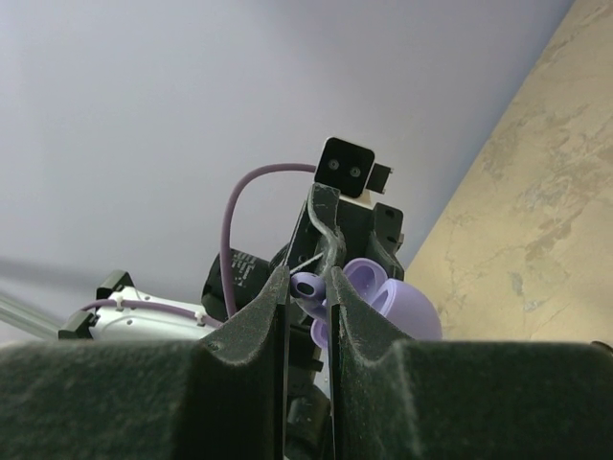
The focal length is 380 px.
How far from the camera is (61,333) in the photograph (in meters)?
0.381

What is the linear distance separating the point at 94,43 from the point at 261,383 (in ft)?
2.583

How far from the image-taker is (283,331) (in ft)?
0.328

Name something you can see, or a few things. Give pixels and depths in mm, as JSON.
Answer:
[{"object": "lavender earbud", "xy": [305, 286], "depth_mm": 144}]

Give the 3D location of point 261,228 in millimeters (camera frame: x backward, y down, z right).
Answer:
(-733, -12, -101)

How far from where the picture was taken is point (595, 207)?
0.358 m

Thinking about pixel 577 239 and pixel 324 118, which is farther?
pixel 324 118

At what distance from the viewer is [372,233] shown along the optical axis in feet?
0.795

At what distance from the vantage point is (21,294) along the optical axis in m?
0.774

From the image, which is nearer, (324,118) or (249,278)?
(249,278)

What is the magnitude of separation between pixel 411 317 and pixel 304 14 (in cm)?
65.0

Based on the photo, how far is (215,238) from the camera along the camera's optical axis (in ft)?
2.425

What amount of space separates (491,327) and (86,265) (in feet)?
2.439

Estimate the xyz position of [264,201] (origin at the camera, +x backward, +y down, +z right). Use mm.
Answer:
(-720, -63, -92)

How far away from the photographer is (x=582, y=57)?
19.74 inches

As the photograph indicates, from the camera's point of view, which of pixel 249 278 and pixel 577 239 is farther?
pixel 577 239

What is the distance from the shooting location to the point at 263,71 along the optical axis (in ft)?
2.182

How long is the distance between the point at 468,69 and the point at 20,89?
808 mm
